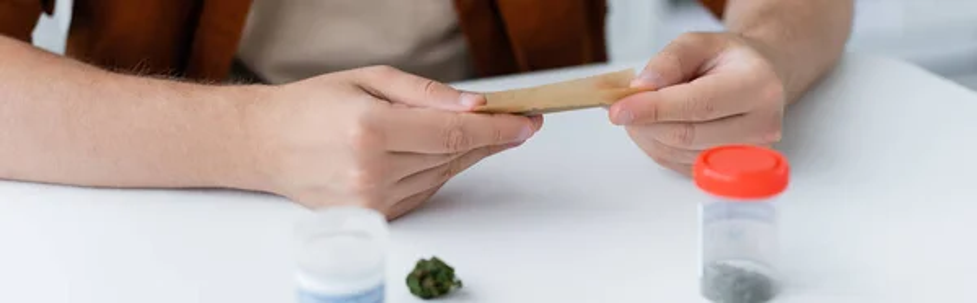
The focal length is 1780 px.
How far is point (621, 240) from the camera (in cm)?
102.0
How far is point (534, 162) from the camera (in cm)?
114.2
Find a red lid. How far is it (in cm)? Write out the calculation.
Pixel: (741, 171)
Edge pixels: (692, 170), (788, 173)
Size in pixels = √((788 - 692)² + (173 - 170)²) = 96 px
True size ≈ 4.8 cm
Depth = focal length · true size / size in pixels = 1780 · 4.8 / 96 = 89.0 cm
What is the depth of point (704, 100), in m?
1.068
